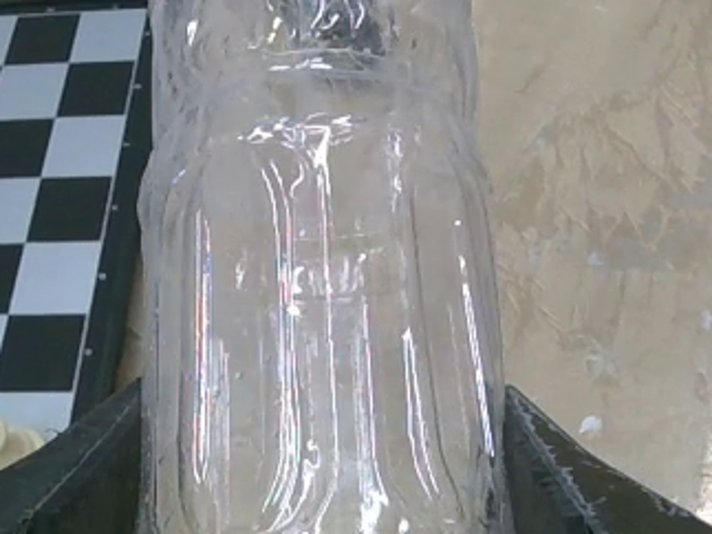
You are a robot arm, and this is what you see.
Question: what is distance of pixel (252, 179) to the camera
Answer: 5.2 inches.

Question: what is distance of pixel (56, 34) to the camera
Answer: 17.7 inches.

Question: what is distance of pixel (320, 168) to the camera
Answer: 5.2 inches.

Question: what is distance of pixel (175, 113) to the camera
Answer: 5.7 inches.

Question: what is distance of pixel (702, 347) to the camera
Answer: 14.0 inches.

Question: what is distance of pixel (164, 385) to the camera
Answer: 4.9 inches.

